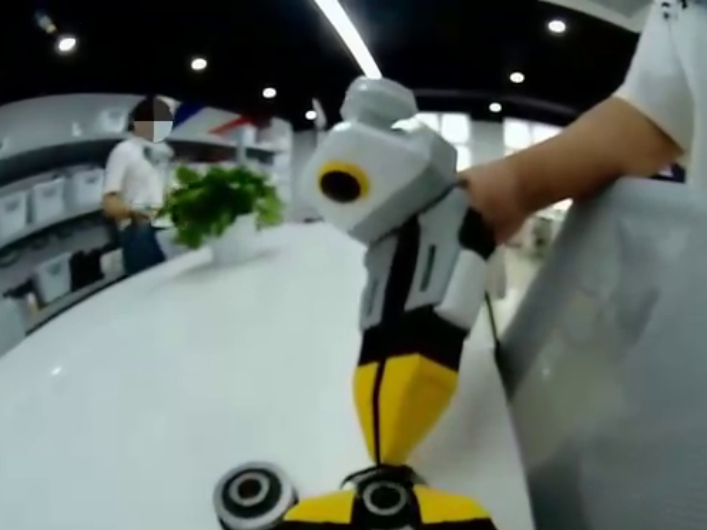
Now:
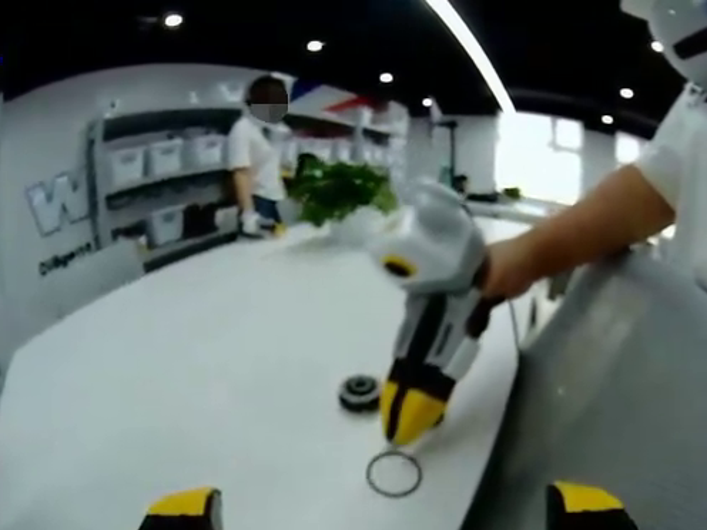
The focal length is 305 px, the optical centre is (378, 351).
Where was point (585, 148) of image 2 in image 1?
[472, 140]
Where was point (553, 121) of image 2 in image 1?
[439, 117]
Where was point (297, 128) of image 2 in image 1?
[180, 155]
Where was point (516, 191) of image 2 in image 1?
hidden
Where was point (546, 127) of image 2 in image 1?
[432, 124]
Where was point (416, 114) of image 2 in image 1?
[300, 128]
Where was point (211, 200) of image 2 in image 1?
[97, 245]
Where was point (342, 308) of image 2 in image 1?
[220, 340]
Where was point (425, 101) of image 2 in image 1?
[309, 114]
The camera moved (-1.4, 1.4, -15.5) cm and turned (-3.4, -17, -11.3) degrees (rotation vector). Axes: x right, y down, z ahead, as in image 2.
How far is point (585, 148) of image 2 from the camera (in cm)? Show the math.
Match in image 1: (472, 140)
Lens distortion: too large to triangulate
Estimated depth ≈ 311.0 cm
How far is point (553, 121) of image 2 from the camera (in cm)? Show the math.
Match in image 1: (439, 117)
Lens distortion: too large to triangulate
Estimated depth ≈ 317.0 cm
